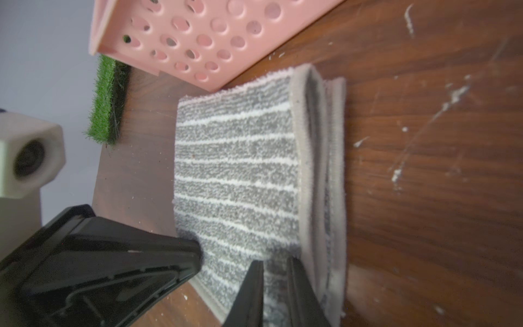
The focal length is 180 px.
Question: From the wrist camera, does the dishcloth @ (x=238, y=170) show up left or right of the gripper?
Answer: left

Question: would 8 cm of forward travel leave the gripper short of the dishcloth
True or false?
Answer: False.

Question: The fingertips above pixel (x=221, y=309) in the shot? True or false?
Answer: True.

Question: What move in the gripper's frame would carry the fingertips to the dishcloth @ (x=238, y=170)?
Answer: Left: 1.8 cm / up: 3.3 cm / forward: 4.0 cm.

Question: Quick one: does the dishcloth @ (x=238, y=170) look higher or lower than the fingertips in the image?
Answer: Higher.

